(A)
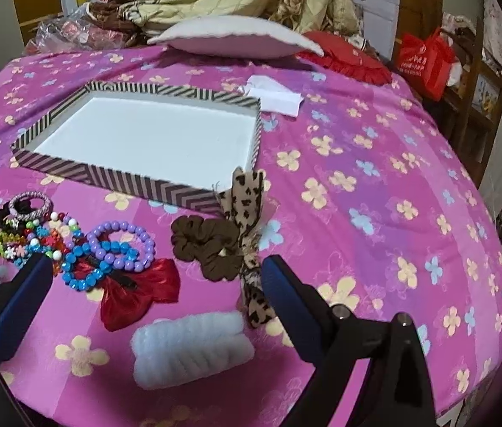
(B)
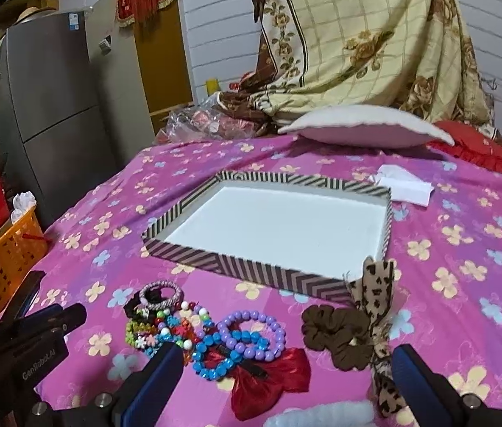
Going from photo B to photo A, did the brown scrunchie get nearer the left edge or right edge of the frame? Left edge
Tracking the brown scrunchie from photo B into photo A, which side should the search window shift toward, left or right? Left
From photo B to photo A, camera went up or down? Down
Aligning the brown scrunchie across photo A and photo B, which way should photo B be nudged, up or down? Up
